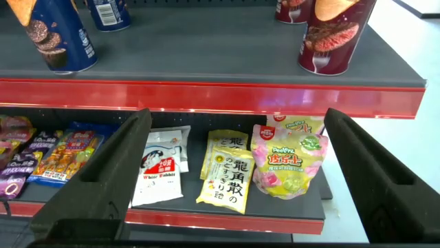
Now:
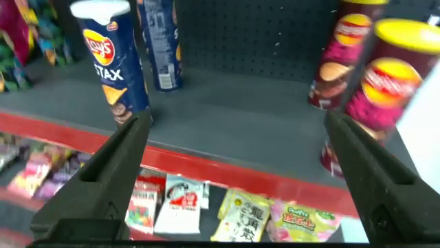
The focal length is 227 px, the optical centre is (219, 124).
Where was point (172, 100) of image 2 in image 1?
[119, 37]
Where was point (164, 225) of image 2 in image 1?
[143, 198]
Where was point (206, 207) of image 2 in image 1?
[186, 170]
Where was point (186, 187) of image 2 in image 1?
[161, 154]
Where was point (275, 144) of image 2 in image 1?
[246, 56]
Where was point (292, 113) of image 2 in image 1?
[261, 30]
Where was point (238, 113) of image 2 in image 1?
[199, 37]
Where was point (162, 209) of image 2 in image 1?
[138, 181]
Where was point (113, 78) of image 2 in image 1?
out of view
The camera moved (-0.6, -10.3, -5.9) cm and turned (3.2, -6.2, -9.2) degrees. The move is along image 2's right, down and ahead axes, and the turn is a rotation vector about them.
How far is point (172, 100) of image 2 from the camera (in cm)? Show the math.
In image 1: (119, 37)
Lens distortion: small
With the camera's turn undone = (119, 37) rotated by (-3.2, 6.2, 9.2) degrees = (162, 42)
Disparity in y = 42 - 100 = -58 px
Pixels from centre = 42 - 124 = -82 px
Depth = (focal length × move down - pixels from centre × move ahead) / disparity = (227 × (-10.3) - (-82) × (-5.9)) / (-58) = (-2338.1 - 483.8) / (-58) = -2821.9 / (-58) = 48.7 cm
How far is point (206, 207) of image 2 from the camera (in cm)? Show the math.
In image 1: (186, 170)
Lens distortion: small
With the camera's turn undone = (186, 170) rotated by (-3.2, 6.2, 9.2) degrees = (203, 179)
Disparity in y = 179 - 207 = -28 px
Pixels from centre = 179 - 124 = 55 px
Depth = (focal length × move down - pixels from centre × move ahead) / disparity = (227 × (-10.3) - 55 × (-5.9)) / (-28) = (-2338.1 - (-324.5)) / (-28) = -2013.6 / (-28) = 71.9 cm
